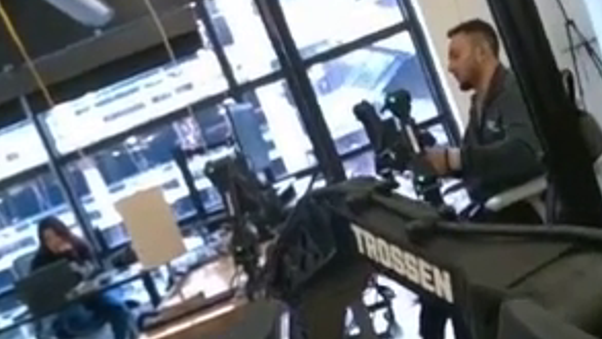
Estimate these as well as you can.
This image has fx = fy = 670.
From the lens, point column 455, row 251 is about 34.6 centimeters away.
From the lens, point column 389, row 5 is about 452.4 centimeters away.
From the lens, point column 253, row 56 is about 447.4 centimeters away.
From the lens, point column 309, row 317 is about 52.7 centimeters away.
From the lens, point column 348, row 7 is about 452.6 centimeters away.
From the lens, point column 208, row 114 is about 452.4 centimeters away.
